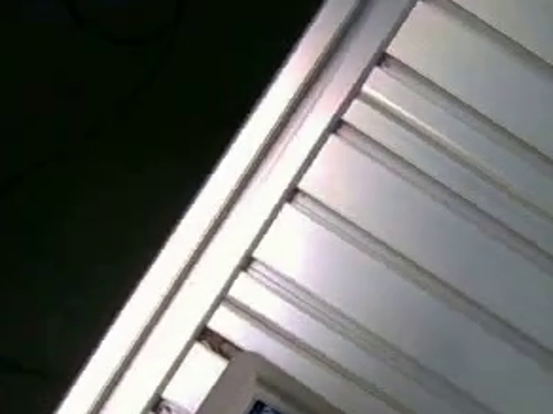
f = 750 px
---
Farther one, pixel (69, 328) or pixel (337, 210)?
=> pixel (69, 328)
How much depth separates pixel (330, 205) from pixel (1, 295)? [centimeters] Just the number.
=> 82.6
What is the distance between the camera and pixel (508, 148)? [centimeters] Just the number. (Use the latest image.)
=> 37.0
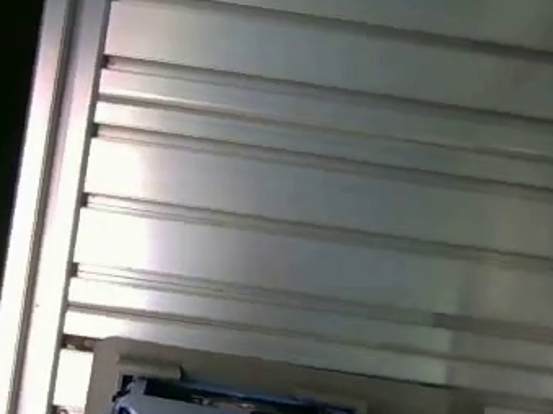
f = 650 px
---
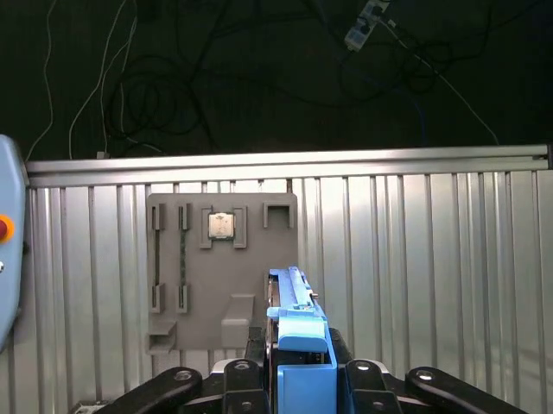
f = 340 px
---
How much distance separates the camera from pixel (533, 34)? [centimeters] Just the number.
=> 135.8
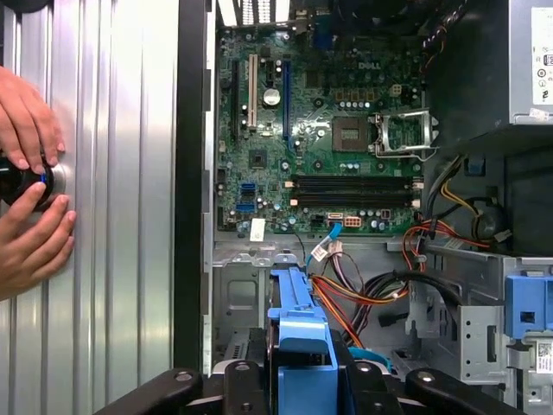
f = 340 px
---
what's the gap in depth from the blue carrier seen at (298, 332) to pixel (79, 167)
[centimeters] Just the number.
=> 30.4
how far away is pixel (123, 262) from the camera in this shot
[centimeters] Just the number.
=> 42.3
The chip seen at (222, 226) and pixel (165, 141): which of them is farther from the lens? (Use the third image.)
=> pixel (165, 141)
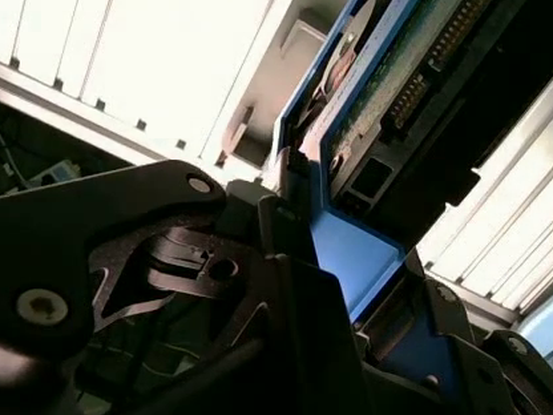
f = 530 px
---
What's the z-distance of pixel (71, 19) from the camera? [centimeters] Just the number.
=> 45.6
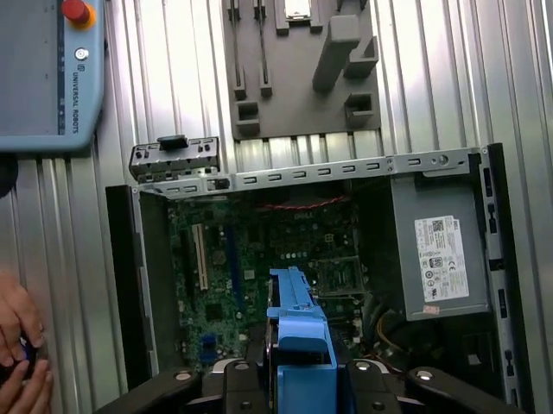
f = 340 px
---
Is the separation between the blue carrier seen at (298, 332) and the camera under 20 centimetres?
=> Yes.
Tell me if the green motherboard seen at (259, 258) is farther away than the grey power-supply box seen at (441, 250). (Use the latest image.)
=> Yes.
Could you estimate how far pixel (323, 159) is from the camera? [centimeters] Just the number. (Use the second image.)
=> 37.9
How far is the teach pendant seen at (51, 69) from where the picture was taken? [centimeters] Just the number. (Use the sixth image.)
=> 44.5
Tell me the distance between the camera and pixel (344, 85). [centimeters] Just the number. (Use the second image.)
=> 38.5
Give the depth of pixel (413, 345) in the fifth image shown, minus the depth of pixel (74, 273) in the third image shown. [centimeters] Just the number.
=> -36.4
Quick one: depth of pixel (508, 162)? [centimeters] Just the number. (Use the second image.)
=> 39.4
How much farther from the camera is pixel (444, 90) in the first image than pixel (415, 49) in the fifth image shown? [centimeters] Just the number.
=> 25.0
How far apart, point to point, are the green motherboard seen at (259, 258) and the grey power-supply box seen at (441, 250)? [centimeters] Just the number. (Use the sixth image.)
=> 22.6
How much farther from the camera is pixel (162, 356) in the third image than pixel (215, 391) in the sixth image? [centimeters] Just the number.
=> 37.6
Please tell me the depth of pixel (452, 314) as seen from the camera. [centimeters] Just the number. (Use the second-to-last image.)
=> 11.8
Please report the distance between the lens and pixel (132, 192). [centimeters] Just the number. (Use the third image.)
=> 48.0
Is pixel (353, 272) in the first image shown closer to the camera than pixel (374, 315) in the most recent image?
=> Yes.
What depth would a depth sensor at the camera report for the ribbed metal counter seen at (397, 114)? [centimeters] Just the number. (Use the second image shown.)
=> 38.8
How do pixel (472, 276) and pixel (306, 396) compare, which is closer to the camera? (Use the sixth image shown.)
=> pixel (306, 396)
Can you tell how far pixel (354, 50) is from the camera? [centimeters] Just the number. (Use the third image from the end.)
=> 40.5
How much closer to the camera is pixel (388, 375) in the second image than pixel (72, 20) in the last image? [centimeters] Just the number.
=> 6.5
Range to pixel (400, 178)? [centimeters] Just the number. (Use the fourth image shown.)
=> 40.2
